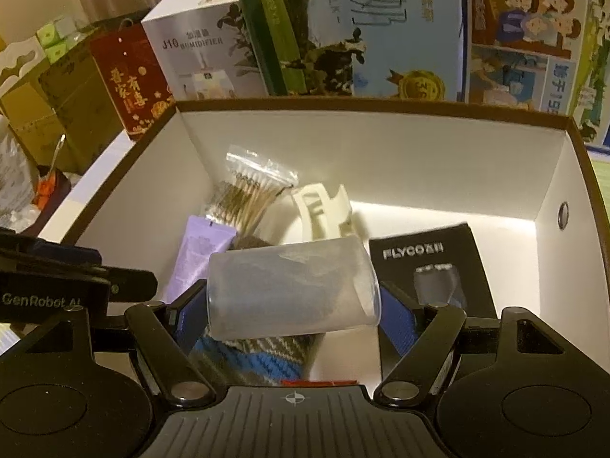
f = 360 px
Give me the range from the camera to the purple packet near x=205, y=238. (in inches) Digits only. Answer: 10.9
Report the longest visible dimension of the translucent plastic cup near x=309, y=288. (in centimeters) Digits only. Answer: 6.4
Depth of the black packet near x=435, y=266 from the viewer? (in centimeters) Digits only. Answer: 22.6
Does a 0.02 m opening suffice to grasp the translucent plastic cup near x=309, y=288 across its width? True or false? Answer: false
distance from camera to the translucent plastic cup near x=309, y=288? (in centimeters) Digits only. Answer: 12.7
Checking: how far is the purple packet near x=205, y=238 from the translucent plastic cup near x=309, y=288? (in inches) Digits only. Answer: 6.6
